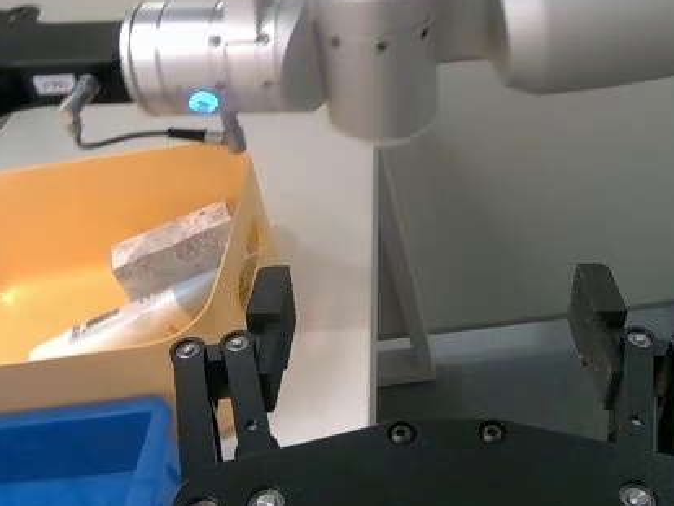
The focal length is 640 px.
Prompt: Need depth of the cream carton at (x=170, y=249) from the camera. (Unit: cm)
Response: 44.4

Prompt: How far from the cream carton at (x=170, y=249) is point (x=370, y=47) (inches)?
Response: 9.0

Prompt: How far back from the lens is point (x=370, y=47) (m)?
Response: 0.274

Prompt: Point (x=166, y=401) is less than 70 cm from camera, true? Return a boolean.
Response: true

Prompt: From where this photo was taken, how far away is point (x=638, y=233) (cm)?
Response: 95.4

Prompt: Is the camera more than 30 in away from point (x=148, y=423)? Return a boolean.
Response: false

